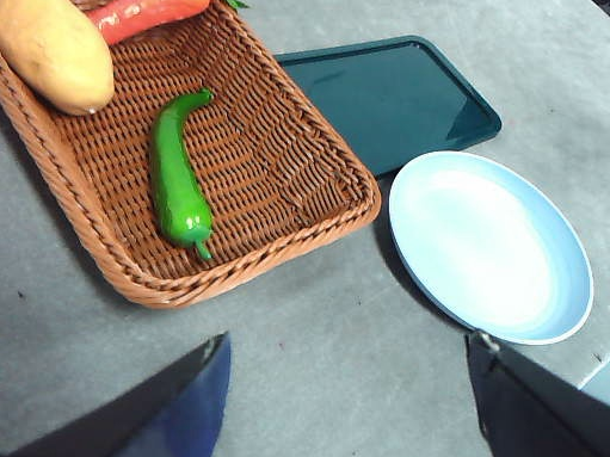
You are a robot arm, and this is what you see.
Before grasping the red-orange carrot located at [149, 2], what lateral and vertical alignment move is needed (cm)?
Left by 15.6 centimeters, up by 9.5 centimeters.

To get the potato located at [51, 47] straight ahead of the gripper, up or down in its camera view?
Up.

gap between jaw tips and the wicker basket located at [320, 208] (cm)?
Roughly 29.3 centimeters.

distance from fingertips to the light blue plate located at [488, 247] (cm)?
Roughly 39.3 centimeters.

From the jaws, how far left or right is the potato located at [51, 47] (cm)?
Left by 19.1 centimeters.

if the hand moves 50 centimeters straight ahead, does it still fall short of the red-orange carrot located at [149, 2]
No.

How far in front of the end effector tip, along its axis, is the potato located at [51, 47] (cm)?
Roughly 26.1 centimeters.

